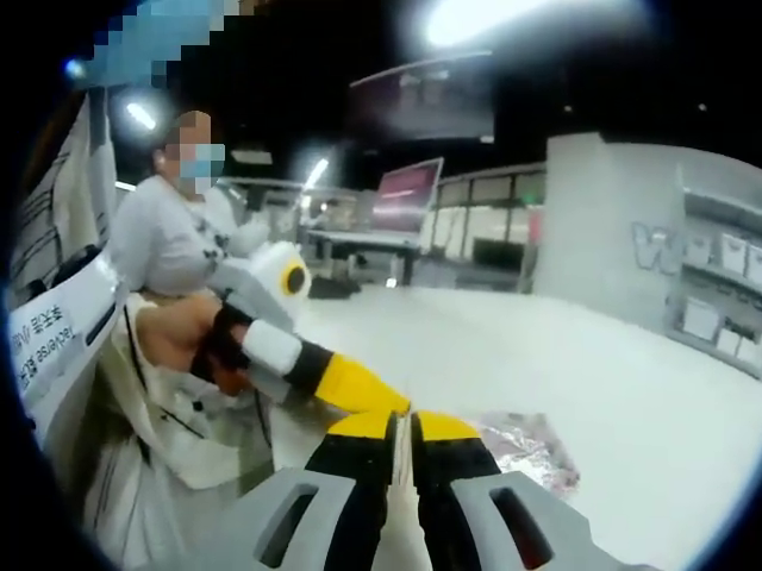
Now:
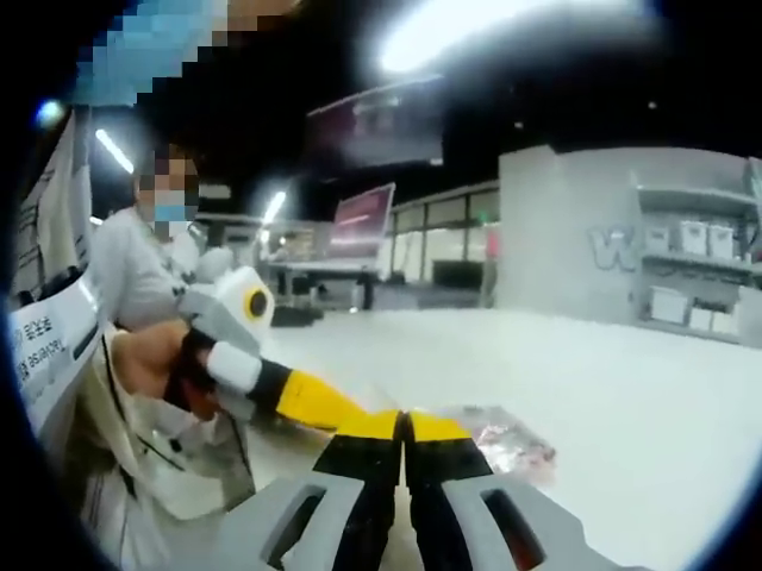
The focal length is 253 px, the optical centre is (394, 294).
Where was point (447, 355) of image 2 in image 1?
[483, 343]
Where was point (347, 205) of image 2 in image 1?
[391, 177]
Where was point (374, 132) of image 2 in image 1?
[421, 105]
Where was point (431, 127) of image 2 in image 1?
[481, 104]
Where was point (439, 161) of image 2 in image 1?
[490, 139]
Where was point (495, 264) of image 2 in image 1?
[536, 249]
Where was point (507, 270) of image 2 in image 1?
[548, 258]
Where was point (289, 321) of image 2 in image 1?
[327, 293]
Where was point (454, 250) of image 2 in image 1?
[496, 229]
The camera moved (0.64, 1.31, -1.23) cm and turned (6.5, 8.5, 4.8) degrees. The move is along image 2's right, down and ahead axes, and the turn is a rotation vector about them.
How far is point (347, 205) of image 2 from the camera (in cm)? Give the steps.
In image 1: (391, 177)
Lens distortion: too large to triangulate
Depth by eye ~ 89.9 cm
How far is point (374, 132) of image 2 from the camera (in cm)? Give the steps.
In image 1: (421, 105)
Lens distortion: too large to triangulate
Depth by eye ~ 69.3 cm
